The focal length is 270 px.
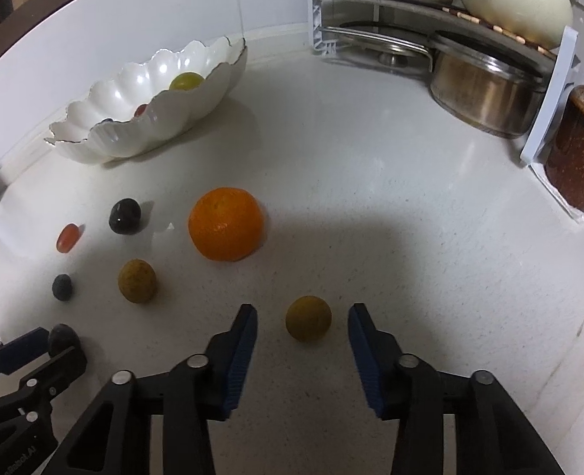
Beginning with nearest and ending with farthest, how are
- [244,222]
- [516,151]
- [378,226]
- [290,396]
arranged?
1. [290,396]
2. [244,222]
3. [378,226]
4. [516,151]

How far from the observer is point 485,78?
19.0cm

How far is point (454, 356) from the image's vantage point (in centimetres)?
11.4

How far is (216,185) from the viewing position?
0.674 ft

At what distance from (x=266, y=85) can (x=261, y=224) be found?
0.263m

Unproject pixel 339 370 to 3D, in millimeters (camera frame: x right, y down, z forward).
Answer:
(23, 66, 119)

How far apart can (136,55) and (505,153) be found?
22.25 inches

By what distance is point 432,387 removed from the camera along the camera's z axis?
2.32 inches

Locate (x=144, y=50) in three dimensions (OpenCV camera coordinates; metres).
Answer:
(-0.259, -0.319, 0.322)

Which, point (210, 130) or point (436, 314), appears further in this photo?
point (210, 130)

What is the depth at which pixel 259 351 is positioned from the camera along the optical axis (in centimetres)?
12.8

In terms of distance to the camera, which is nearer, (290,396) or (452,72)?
(290,396)

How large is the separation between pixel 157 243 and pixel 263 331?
0.338ft

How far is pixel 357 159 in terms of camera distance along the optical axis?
0.695 feet

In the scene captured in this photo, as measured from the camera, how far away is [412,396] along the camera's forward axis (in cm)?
5.7

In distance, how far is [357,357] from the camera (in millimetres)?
91

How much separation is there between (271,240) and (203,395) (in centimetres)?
11.4

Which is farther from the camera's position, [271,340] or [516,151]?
[516,151]

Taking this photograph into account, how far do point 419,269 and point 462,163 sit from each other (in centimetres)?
13.4

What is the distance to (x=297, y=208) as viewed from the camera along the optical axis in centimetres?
18.3

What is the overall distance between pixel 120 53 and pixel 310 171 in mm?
419

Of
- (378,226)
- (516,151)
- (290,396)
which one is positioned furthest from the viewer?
(516,151)

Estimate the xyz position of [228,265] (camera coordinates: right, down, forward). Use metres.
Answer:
(-0.039, 0.017, 0.161)
